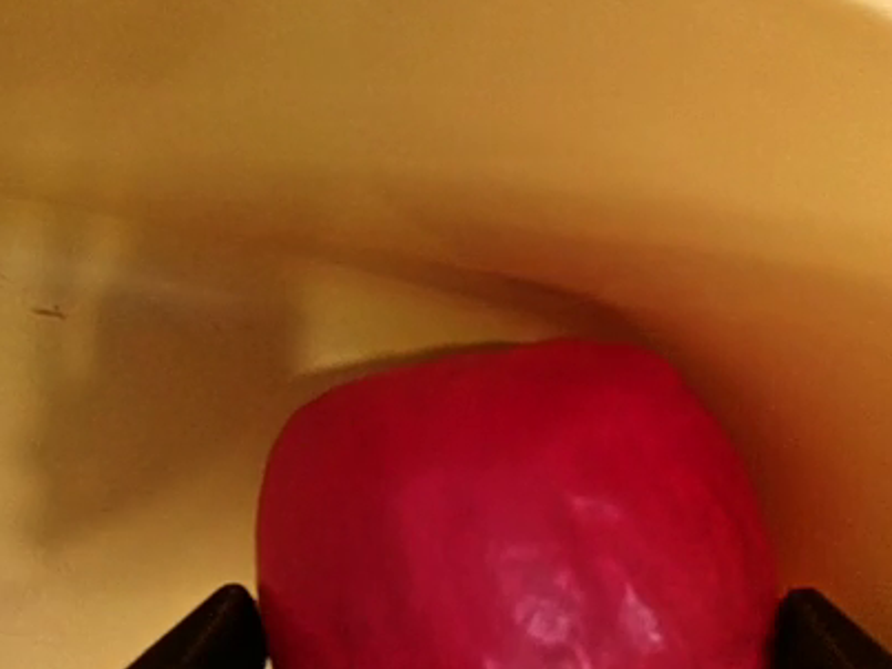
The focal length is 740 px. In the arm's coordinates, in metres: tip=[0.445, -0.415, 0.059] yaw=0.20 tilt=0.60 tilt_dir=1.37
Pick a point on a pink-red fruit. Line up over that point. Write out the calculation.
Pink-red fruit: pixel (514, 559)
Going straight down, the gripper lands at: (518, 634)
Offset right in the image ≈ -0.007 m
Offset up in the image ≈ 0.019 m
Image right, in the arm's axes = (cos(yaw), sin(yaw)) = (cos(0.20), sin(0.20)) = (0.980, 0.199)
Image up, in the arm's axes = (-sin(yaw), cos(yaw)) = (-0.199, 0.980)
Move = offset right × image right + offset up × image up = -0.007 × (0.980, 0.199) + 0.019 × (-0.199, 0.980) = (-0.011, 0.017) m
Target = tip + move = (0.445, -0.415) + (-0.011, 0.017) = (0.434, -0.398) m
Distance to move = √((-0.011)² + 0.017²) = 0.02025 m
Lined up already (within 0.02 m)? 0.02025 ≥ 0.02, so no
